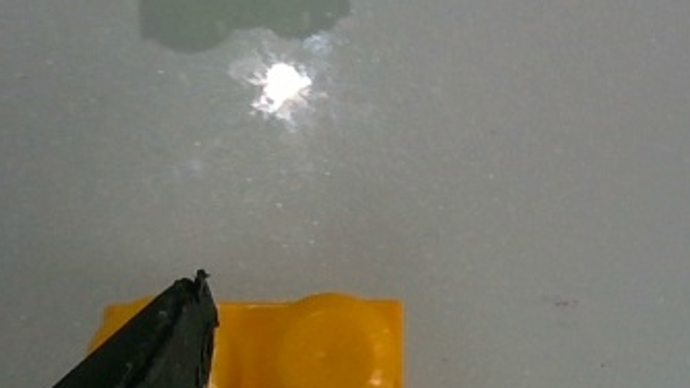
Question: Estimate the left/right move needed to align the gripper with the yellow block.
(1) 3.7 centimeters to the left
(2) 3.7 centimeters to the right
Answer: 1

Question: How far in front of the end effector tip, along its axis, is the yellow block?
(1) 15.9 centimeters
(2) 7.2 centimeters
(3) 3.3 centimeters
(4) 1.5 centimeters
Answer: 3

